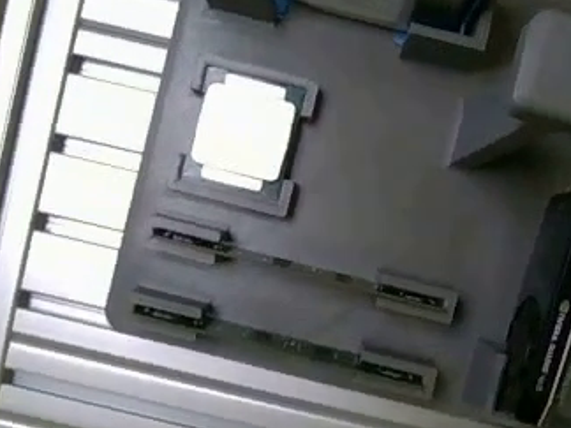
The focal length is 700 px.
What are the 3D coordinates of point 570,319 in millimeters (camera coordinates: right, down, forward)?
(107, 40, 254)

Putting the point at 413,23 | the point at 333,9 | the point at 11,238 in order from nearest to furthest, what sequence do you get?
the point at 413,23, the point at 333,9, the point at 11,238

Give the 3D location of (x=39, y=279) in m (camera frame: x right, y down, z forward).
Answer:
(-0.122, 0.033, 0.346)

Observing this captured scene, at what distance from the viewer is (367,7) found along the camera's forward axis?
0.314 meters

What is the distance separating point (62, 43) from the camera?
0.350m

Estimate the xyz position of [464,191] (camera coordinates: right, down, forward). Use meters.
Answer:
(0.085, -0.011, 0.329)

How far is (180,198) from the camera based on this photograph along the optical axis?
33.6 centimetres

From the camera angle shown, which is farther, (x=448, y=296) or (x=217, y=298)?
(x=217, y=298)

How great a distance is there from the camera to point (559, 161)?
1.076 ft

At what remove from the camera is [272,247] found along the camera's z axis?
0.333m

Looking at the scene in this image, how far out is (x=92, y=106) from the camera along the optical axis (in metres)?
0.348

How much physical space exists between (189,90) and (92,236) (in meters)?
0.087

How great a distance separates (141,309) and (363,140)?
0.130m

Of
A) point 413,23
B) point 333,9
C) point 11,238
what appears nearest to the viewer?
point 413,23

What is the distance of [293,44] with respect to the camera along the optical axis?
336mm

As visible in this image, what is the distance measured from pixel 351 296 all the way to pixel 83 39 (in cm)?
18.2

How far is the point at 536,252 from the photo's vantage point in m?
0.296

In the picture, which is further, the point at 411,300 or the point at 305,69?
the point at 305,69

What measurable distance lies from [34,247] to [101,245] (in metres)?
0.033

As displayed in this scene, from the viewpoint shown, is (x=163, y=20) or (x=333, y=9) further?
(x=163, y=20)

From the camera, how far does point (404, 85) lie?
1.092ft

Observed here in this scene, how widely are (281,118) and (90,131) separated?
0.319 ft

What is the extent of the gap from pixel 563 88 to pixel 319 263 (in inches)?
6.34
